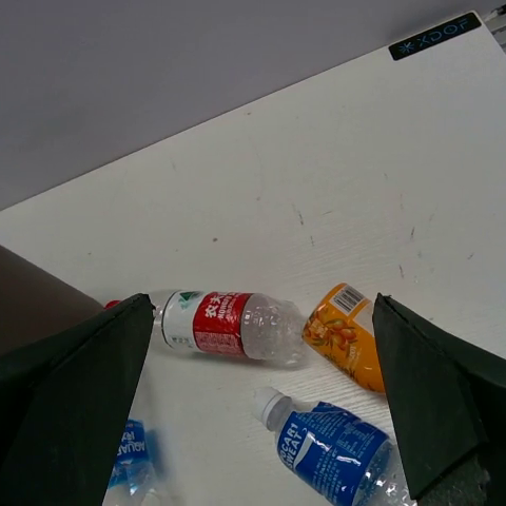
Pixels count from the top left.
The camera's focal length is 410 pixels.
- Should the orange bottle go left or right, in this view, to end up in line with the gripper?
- left
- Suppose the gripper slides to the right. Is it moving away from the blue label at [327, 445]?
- no
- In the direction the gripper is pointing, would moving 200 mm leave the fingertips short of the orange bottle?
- no
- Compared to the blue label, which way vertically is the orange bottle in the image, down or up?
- up
